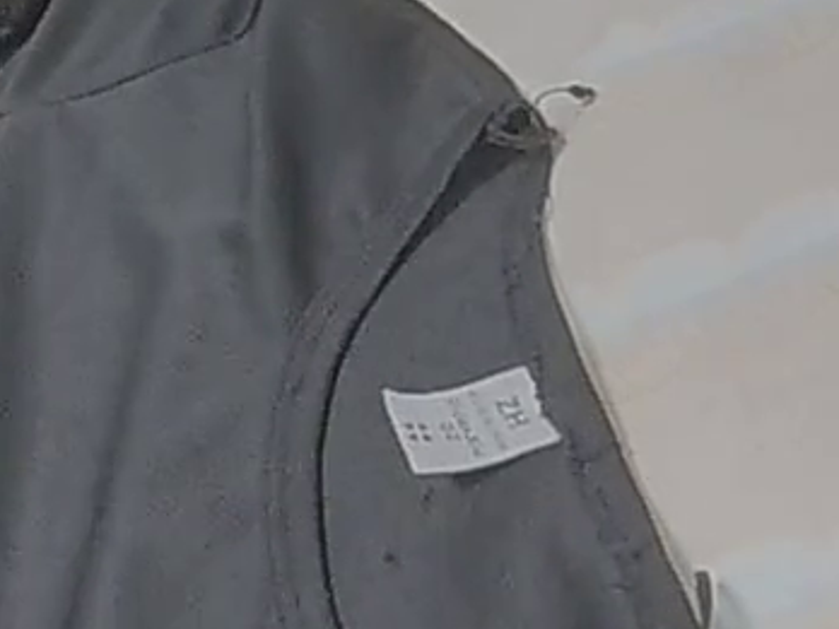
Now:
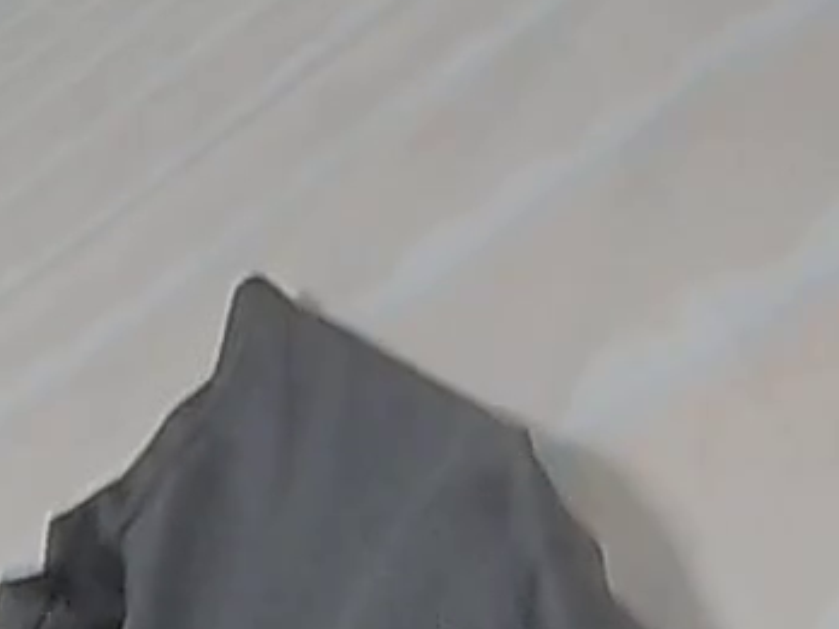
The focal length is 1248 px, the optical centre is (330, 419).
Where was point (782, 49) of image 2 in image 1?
out of view
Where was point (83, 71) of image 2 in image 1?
out of view
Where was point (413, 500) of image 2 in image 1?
out of view
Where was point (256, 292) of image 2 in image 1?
out of view
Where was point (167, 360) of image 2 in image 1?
out of view
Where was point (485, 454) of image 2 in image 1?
out of view
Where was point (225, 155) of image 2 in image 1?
out of view
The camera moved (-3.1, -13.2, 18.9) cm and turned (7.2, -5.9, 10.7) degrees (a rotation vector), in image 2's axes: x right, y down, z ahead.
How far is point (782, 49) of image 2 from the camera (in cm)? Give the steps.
Same point in image 1: out of view, so can't triangulate
Depth by eye ~ 27.8 cm
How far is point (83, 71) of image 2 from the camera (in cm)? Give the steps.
Same point in image 1: out of view, so can't triangulate
Depth by eye ~ 59.0 cm
